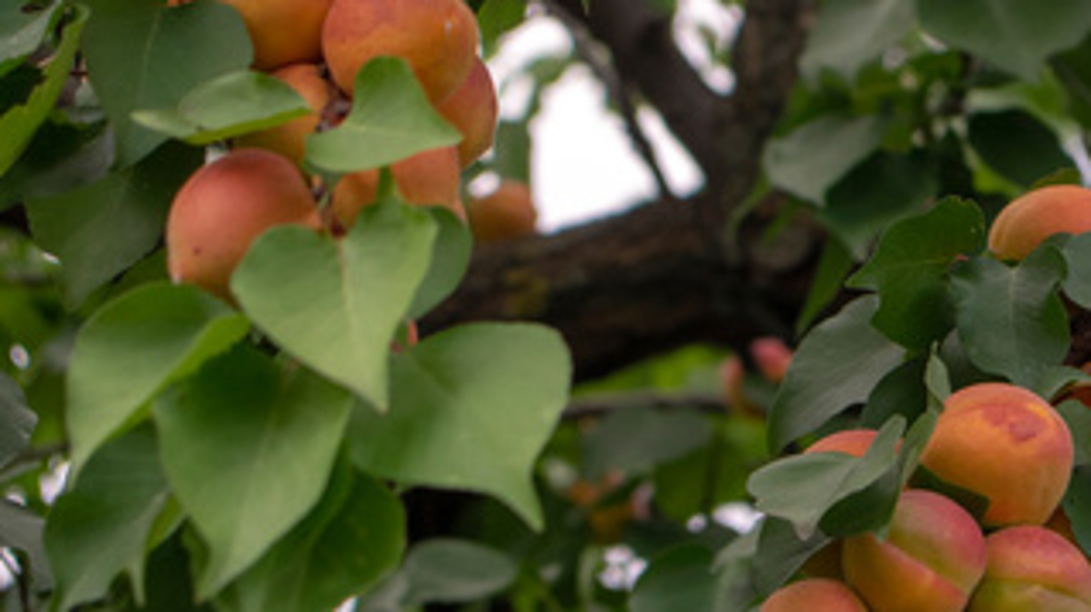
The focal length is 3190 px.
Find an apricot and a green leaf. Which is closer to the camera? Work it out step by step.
Apricot: at (1003, 453), depth ≈ 97.0 cm
Green leaf: at (247, 453), depth ≈ 80.2 cm
Depths: 80.2 < 97.0
Closer to the camera: green leaf
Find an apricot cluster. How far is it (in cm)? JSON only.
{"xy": [1014, 487], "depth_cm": 97.1}
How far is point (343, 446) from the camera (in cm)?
81.3
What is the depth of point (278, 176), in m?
0.874
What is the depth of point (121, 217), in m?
0.947
